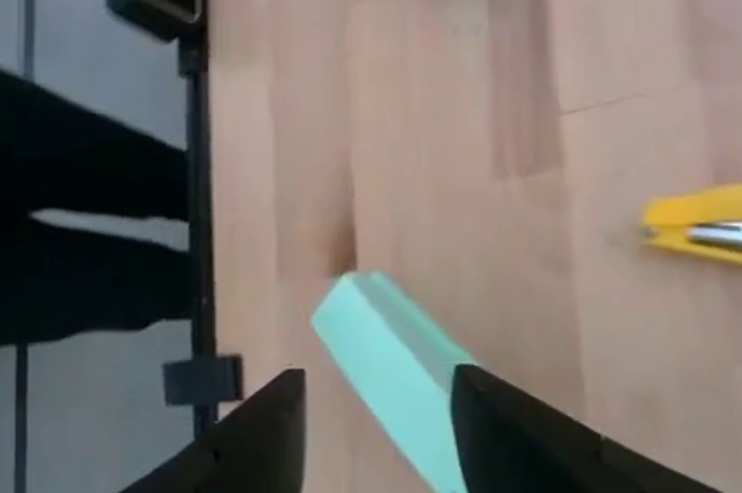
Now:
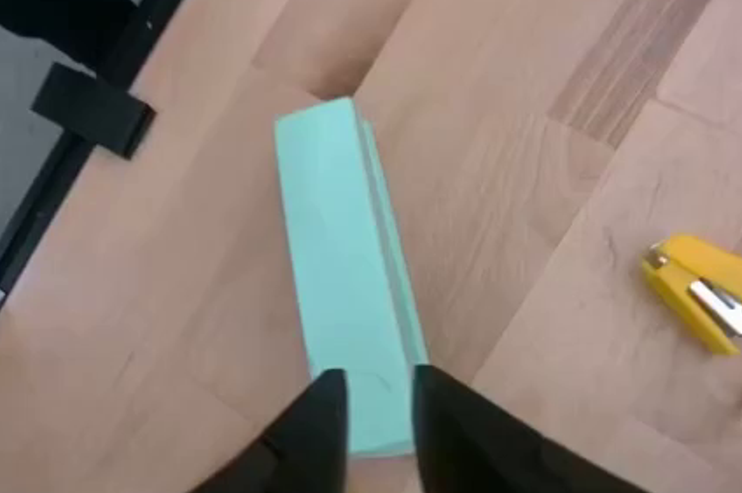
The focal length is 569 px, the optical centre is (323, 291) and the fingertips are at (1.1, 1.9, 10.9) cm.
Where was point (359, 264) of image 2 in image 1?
[420, 390]
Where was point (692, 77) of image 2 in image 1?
[577, 82]
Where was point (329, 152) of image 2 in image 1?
[356, 319]
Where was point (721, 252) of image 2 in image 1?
[691, 196]
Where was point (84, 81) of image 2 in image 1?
[186, 364]
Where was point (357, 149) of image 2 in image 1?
[370, 306]
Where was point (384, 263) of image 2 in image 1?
[432, 377]
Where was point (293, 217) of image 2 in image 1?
[361, 388]
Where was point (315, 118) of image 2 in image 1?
[335, 299]
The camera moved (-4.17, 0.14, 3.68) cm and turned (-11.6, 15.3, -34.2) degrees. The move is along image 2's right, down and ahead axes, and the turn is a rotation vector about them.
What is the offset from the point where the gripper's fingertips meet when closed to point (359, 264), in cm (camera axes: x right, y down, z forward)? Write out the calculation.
Match in image 1: (420, 390)
Lens distortion: small
With the camera's turn undone = (420, 390) rotated by (11.6, -15.3, 34.2) degrees = (237, 272)
Shift in x = 237 − 359 = -122 px
Pixels from centre = 237 − 323 = -86 px
Depth = (focal length × move right − pixels from centre × move ahead) ÷ shift = (569 × (-4.17) − (-86) × 3.68) ÷ (-122) = (-2372.73 − (-316.48)) ÷ (-122) = -2056.25 ÷ (-122) = 16.9 cm
Right of the camera = (x − centre x) × depth ÷ focal length = (359 − 323) × 16.9 ÷ 569 = 1.1 cm
Down from the camera = (y − centre y) × depth ÷ focal length = (264 − 291) × 16.9 ÷ 569 = -0.8 cm
From the fingertips = (right, down, depth) − fingertips = (1.1, -0.8, 16.9) − (1.1, 1.9, 10.9) = (0.0, -2.7, 6.0) cm
Would closing now pinch that exact spot? no
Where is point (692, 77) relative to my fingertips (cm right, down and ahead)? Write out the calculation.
Match in image 1: (577, 82)
Lens distortion: small
With the camera's turn undone = (577, 82) rotated by (11.6, -15.3, 34.2) degrees = (530, 113)
Shift in x = 530 − 692 = -162 px
Pixels from centre = 530 − 323 = 207 px
Depth = (focal length × move right − pixels from centre × move ahead) ÷ shift = (569 × (-4.17) − 207 × 3.68) ÷ (-162) = (-2372.73 − 761.76) ÷ (-162) = -3134.49 ÷ (-162) = 19.3 cm
Right of the camera ≈ 12.7 cm
Down from the camera ≈ -7.3 cm
From the fingertips = (right, down, depth) − fingertips = (12.7, -7.3, 19.3) − (1.1, 1.9, 10.9) = (11.6, -9.2, 8.4) cm
Would closing now pinch that exact spot? no
